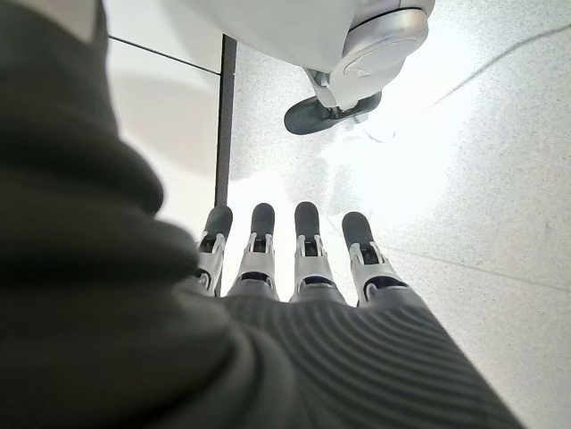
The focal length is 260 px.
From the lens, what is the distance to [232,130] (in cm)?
58.9

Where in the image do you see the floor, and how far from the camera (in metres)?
(499, 179), 0.429 metres

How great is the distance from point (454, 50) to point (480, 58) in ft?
0.128

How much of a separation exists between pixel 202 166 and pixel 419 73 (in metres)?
0.405

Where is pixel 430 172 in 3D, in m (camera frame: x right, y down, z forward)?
(0.294, -0.076, 0.466)

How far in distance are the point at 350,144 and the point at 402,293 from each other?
471 mm

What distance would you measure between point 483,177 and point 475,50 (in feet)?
0.643

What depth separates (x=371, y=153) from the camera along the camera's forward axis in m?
0.496

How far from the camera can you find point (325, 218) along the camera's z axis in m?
0.565

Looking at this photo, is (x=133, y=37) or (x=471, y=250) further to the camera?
(x=471, y=250)

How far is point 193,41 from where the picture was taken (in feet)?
1.370

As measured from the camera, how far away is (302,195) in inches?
22.52

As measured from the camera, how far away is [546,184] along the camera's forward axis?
0.401 metres

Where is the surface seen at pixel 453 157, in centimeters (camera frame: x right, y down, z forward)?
(32.2, -9.9, 44.8)

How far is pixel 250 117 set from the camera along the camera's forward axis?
0.568 metres

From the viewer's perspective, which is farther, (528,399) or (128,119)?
(528,399)

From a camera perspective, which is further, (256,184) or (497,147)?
(256,184)

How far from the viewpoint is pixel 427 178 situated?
47.1cm
